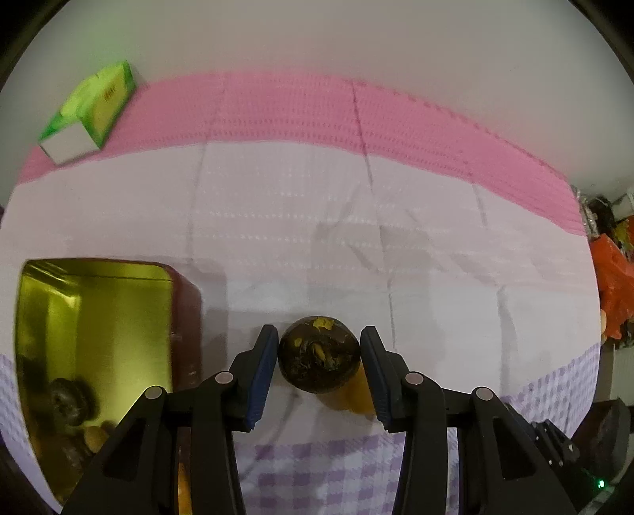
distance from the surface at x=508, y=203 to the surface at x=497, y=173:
4.9 cm
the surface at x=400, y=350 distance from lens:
16.6 cm
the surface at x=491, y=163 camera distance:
26.1 cm
